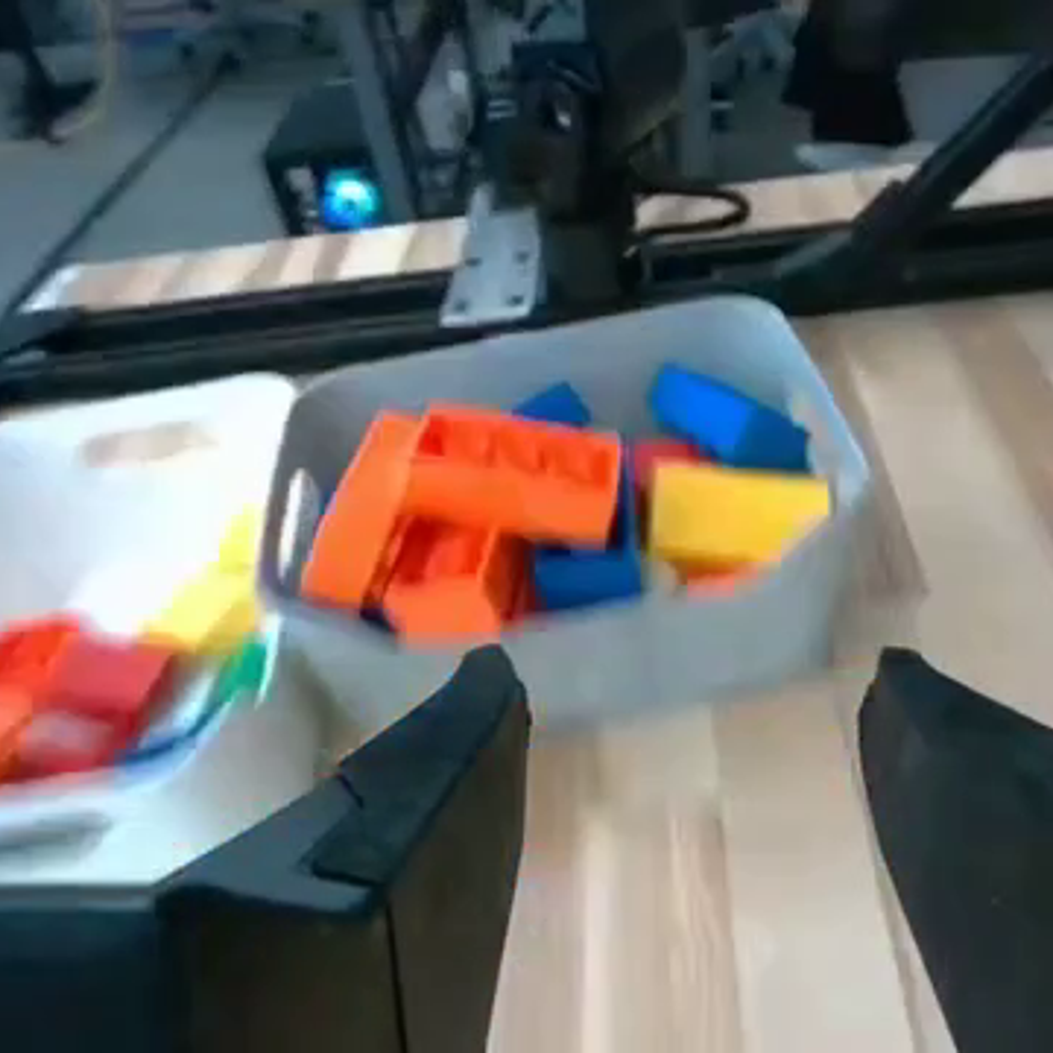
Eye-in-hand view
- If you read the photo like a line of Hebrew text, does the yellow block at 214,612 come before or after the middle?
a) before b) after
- b
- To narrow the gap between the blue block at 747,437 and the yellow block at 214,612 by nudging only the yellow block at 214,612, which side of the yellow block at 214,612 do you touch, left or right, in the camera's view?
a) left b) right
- a
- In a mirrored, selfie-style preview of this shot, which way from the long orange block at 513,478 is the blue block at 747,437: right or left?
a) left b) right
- a
